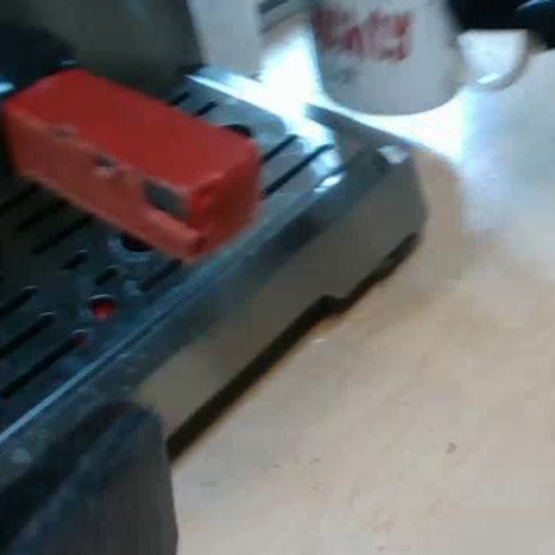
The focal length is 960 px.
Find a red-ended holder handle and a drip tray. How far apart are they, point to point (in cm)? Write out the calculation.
Red-ended holder handle: pixel (168, 176), depth ≈ 16.2 cm
Drip tray: pixel (27, 316), depth ≈ 33.3 cm
Offset in the image plane ≈ 9.6 cm
Depth offset = 33.3 − 16.2 = 17.1 cm
Straight-line distance = √(offset in the image plane² + depth offset²) = √(9.6² + 17.1²) = 19.6 cm
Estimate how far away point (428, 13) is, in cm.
45.8
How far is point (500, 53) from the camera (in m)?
0.597
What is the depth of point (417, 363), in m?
0.395
